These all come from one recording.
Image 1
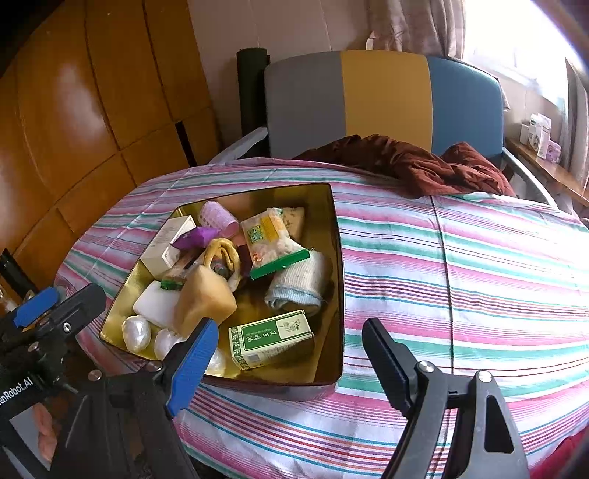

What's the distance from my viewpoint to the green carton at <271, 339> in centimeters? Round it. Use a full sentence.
From the lens, the green carton at <271, 339> is about 18 cm away.
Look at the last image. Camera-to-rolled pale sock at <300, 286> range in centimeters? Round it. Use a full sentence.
The rolled pale sock at <300, 286> has a depth from the camera of 21 cm.
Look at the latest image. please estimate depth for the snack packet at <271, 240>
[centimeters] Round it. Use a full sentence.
The camera depth at the snack packet at <271, 240> is 23 cm.
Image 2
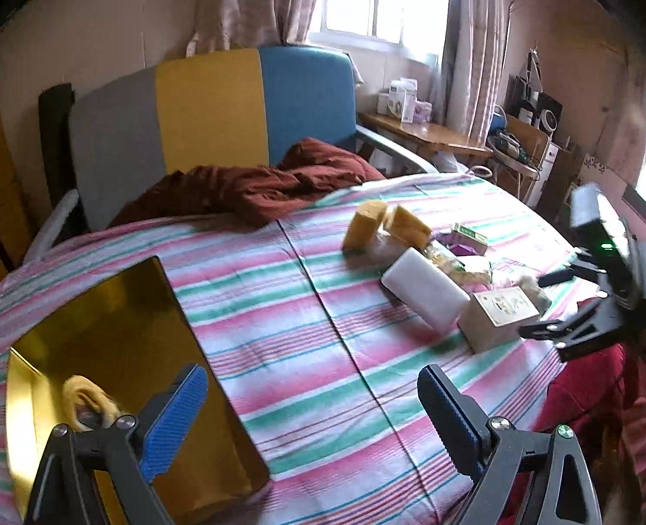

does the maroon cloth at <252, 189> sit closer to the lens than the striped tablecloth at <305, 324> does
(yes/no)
no
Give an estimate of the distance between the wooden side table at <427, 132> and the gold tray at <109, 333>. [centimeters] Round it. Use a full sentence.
The gold tray at <109, 333> lies at a distance from the wooden side table at <427, 132> of about 131 cm.
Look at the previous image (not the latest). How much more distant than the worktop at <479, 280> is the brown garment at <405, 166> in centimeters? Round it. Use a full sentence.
From the camera, the brown garment at <405, 166> is more distant than the worktop at <479, 280> by 13 cm.
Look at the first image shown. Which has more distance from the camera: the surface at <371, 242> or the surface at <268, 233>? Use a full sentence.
When the surface at <268, 233> and the surface at <371, 242> are compared by camera distance, the farther is the surface at <371, 242>.
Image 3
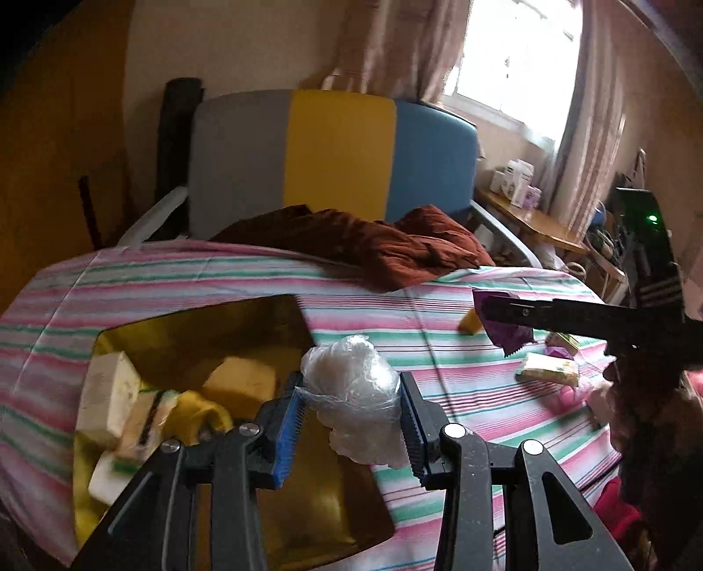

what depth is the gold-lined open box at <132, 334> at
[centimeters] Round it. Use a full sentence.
From the lens, the gold-lined open box at <132, 334> is about 25 cm away.
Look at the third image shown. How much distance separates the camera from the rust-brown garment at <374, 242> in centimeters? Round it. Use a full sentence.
The camera depth at the rust-brown garment at <374, 242> is 43 cm.
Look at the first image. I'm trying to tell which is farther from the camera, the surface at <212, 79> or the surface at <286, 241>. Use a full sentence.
Seen from the camera, of the surface at <212, 79> and the surface at <286, 241> the further one is the surface at <212, 79>.
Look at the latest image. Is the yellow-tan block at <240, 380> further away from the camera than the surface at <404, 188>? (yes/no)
no
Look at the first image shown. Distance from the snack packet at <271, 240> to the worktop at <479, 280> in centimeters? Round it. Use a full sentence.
A straight line from the worktop at <479, 280> to the snack packet at <271, 240> would be 27 cm long.
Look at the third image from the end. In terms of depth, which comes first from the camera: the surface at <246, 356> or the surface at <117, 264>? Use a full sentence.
Comparing the surface at <246, 356> and the surface at <117, 264>, the smaller distance from the camera belongs to the surface at <246, 356>.
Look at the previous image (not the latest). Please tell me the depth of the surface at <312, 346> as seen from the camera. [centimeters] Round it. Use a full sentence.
The distance between the lens and the surface at <312, 346> is 26 cm.
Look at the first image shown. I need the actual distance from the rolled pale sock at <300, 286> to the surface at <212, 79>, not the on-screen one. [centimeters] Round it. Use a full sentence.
The straight-line distance between the rolled pale sock at <300, 286> and the surface at <212, 79> is 152 cm.
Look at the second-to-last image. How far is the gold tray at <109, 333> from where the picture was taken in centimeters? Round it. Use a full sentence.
The estimated depth of the gold tray at <109, 333> from the camera is 24 cm.
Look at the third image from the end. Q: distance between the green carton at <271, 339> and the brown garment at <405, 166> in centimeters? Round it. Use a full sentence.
As the crow flies, the green carton at <271, 339> to the brown garment at <405, 166> is 37 cm.
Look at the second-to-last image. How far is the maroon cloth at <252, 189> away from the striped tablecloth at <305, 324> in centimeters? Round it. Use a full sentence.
The real-world distance between the maroon cloth at <252, 189> and the striped tablecloth at <305, 324> is approximately 24 cm.
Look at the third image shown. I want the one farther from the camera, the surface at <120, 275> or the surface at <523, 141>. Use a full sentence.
Checking the surface at <120, 275> against the surface at <523, 141>, the farther from the camera turns out to be the surface at <523, 141>.
